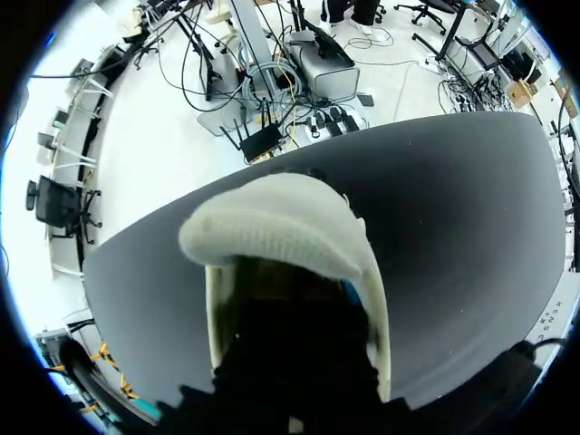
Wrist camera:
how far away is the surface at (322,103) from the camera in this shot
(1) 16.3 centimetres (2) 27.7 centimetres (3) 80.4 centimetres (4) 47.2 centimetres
3
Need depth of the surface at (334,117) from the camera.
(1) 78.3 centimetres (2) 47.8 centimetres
1
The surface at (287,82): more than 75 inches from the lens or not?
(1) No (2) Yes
1
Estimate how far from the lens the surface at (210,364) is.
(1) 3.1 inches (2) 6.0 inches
2
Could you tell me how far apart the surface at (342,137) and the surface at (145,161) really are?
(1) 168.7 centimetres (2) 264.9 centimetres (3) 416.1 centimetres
1
